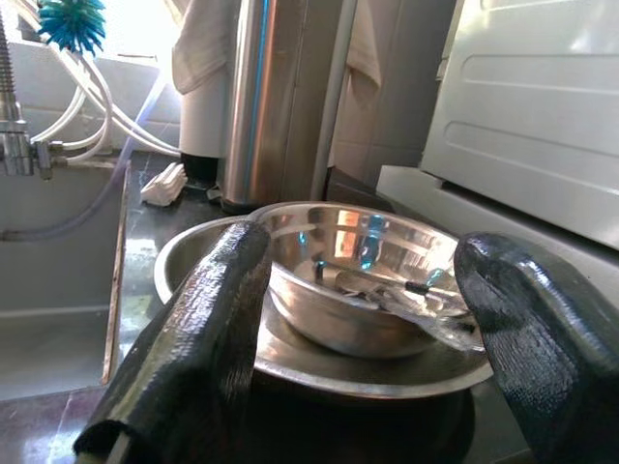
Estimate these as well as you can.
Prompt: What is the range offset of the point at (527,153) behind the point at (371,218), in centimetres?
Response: 15.3 centimeters

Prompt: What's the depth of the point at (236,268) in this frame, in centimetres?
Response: 7.3 centimeters

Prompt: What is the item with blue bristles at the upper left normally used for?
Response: Scrubbing or cleaning

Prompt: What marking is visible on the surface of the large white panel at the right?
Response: Moulded outlines with rounded corners

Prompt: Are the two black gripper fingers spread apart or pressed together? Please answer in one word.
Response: Apart

